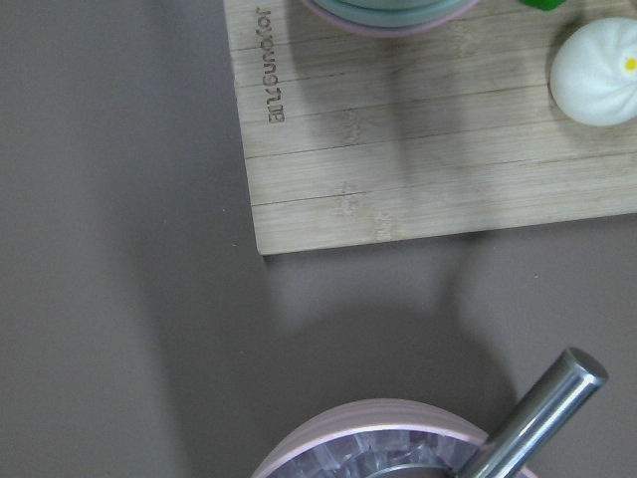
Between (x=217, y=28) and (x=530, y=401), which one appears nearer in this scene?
(x=530, y=401)

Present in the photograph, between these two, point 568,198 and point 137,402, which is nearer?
point 568,198

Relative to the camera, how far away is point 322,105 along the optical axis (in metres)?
0.293

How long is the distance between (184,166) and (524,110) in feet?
0.740

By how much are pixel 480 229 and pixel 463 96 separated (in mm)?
85

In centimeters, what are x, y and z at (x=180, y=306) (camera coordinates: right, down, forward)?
(-10.0, 4.9, 33.0)

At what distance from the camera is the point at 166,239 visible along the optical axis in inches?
12.80

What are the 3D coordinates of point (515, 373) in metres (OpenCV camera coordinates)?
(0.138, 0.096, 0.325)

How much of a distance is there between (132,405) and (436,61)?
320 millimetres

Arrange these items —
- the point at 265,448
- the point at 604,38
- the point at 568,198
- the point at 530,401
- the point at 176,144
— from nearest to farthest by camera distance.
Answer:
the point at 530,401 → the point at 604,38 → the point at 568,198 → the point at 176,144 → the point at 265,448

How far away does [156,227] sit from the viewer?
325 millimetres

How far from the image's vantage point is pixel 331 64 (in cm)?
29.0

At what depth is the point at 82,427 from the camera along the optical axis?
34.5cm

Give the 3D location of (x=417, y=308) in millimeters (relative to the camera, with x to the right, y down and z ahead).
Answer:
(68, 49, 322)

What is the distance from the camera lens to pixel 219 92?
31.1 centimetres

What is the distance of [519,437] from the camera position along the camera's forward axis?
0.677 ft

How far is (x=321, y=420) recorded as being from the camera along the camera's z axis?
0.867 ft

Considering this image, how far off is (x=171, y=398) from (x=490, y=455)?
0.742 ft

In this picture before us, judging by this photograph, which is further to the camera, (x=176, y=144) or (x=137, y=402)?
(x=137, y=402)

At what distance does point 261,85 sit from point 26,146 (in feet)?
0.573

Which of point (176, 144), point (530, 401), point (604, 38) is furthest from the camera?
point (176, 144)

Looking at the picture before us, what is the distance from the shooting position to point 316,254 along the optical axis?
1.053 ft

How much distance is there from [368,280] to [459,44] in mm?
163
